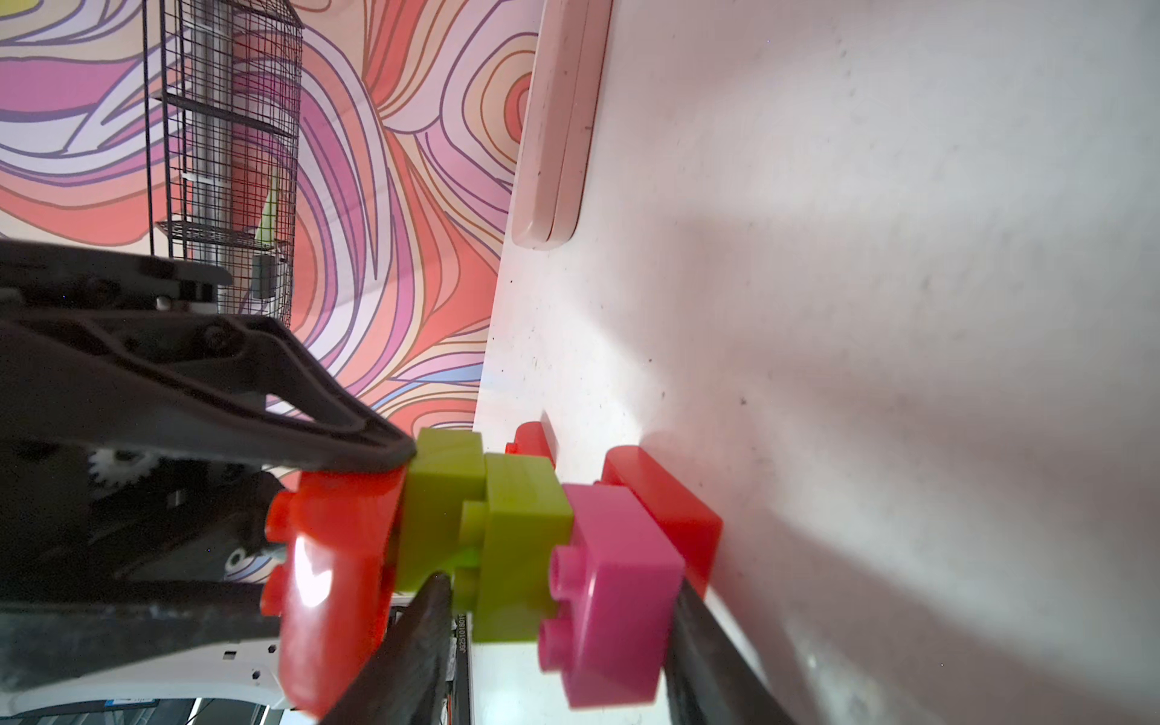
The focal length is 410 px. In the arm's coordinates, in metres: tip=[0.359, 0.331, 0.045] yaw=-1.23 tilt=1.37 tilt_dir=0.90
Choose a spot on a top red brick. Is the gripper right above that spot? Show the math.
Top red brick: at (339, 584)
Where the gripper would land: (563, 593)
Error right in the image: about 0.007 m (measured parallel to the ground, though from here the point appears left of the landing spot)
Error up in the image: about 0.000 m
Image right, in the arm's axes = (cos(yaw), sin(yaw)) = (cos(-1.23), sin(-1.23)) = (0.334, -0.942)
Image up, in the arm's axes = (-sin(yaw), cos(yaw)) = (0.942, 0.334)
Move = error right * image right + error up * image up = 0.007 * (0.334, -0.942) + 0.000 * (0.942, 0.334) = (0.002, -0.007) m
New position = tip + move = (0.359, 0.331) + (0.002, -0.007) = (0.361, 0.324) m
Length of the move = sqrt(0.002^2 + (-0.007)^2) = 0.007 m
Lined up (within 0.02 m)? 0.007 < 0.02, so yes
